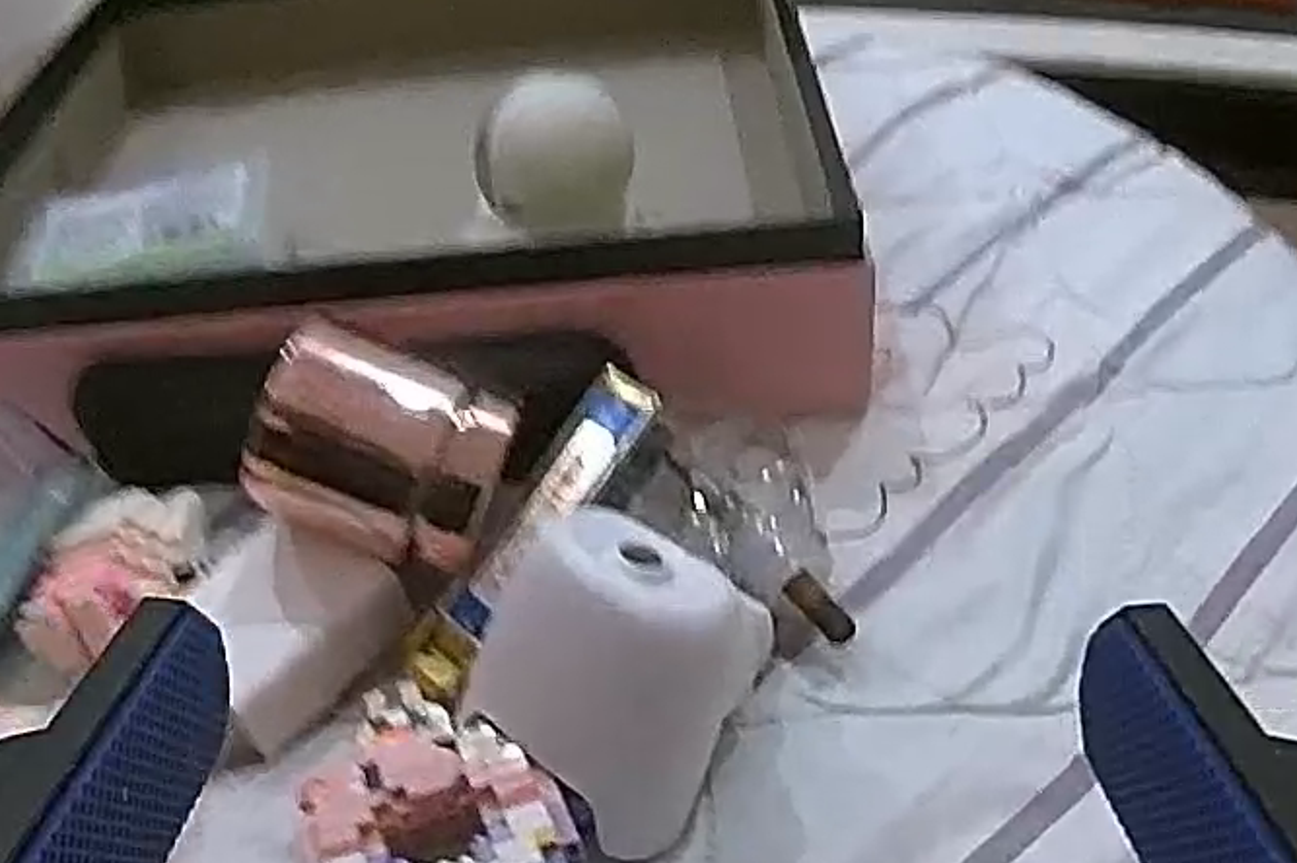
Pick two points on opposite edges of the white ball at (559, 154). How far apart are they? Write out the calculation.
True span ≈ 4.2 cm
Opposite edges: (475, 154), (634, 154)
Apparent span = 634 − 475 = 159 px
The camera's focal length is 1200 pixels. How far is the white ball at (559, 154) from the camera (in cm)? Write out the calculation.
Distance from the camera = focal length × true span / apparent span = 1200 × 4.2 / 159 = 31.7 cm
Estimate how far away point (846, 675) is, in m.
0.24
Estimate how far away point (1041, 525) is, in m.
0.27
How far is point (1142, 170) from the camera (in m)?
0.39
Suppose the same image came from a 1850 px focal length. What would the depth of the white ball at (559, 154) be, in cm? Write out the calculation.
Distance from the camera = focal length × true span / apparent span = 1850 × 4.2 / 159 = 48.9 cm
